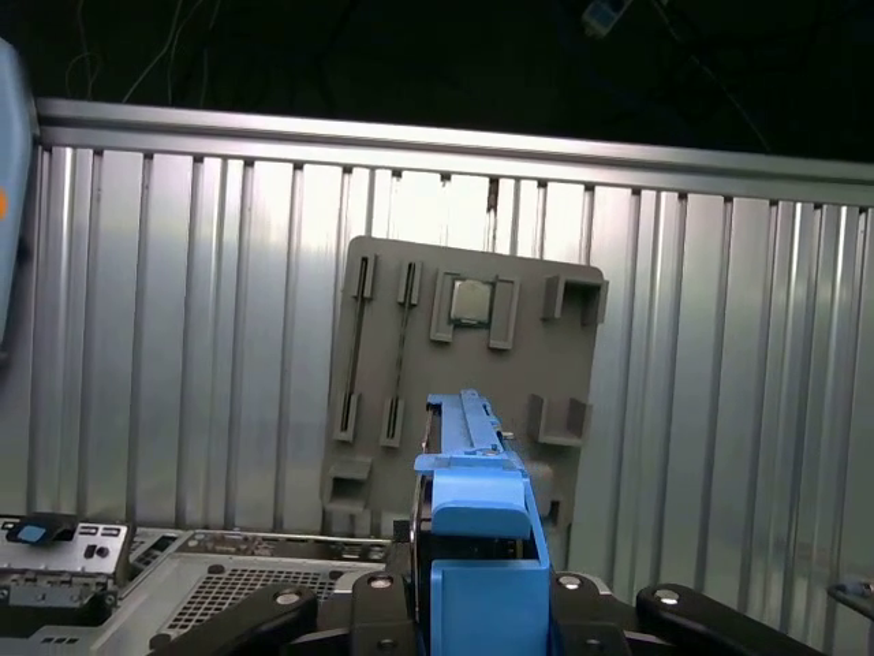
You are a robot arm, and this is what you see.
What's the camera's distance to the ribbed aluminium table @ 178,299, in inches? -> 16.9 in
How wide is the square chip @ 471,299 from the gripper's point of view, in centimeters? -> 3.0 cm
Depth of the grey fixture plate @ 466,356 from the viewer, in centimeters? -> 43.3 cm
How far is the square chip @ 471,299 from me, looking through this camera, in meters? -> 0.425 m
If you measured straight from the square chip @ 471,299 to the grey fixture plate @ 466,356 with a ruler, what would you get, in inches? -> 1.8 in
